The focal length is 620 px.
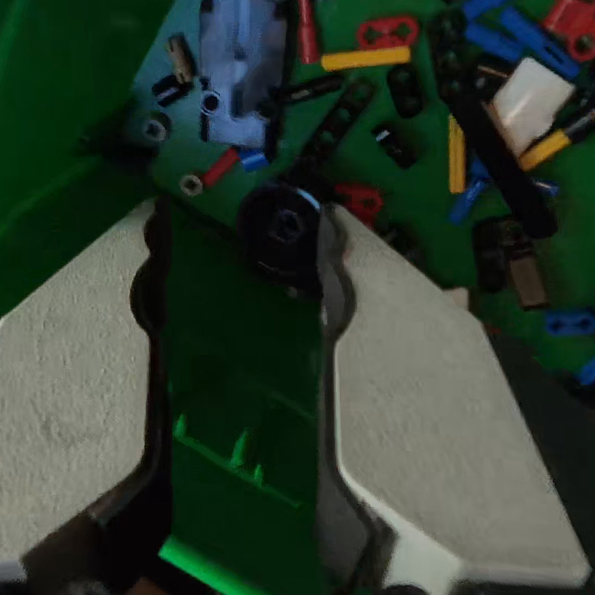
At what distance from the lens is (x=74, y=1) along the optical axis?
117 mm

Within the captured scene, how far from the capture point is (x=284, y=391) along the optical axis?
18.2cm

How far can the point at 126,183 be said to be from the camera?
0.193 metres

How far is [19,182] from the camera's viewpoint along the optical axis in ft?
0.503
